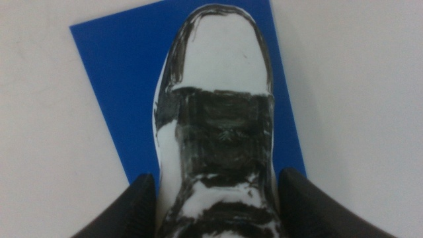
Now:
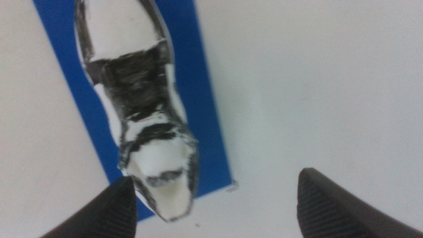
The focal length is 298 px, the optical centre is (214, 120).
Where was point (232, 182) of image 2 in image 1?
out of view
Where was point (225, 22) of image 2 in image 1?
[324, 67]
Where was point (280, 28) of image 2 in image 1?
[400, 72]
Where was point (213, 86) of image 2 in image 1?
[303, 149]
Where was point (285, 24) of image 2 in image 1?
[408, 68]
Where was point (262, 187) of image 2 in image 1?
out of view
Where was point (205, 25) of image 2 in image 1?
[298, 71]
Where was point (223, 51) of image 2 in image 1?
[320, 104]
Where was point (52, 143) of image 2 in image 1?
hidden
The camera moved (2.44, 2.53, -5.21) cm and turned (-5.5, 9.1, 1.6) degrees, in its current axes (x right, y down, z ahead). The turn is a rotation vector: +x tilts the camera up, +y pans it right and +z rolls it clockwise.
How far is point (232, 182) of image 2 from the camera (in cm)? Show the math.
In image 1: out of view, so can't triangulate
Depth by eye: about 26.4 cm
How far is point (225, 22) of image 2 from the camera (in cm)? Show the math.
In image 1: (324, 67)
Lens distortion: small
With the camera's turn undone = (324, 67) rotated by (5.5, -9.1, -1.6) degrees = (273, 38)
Shift in x = 273 - 225 = 48 px
Pixels from centre = 273 - 214 = 59 px
Depth = (focal length * move right - pixels from centre * move ahead) / shift = (298 * 2.44 - 59 * (-5.21)) / 48 = (727.12 - (-307.39)) / 48 = 1034.51 / 48 = 21.6 cm
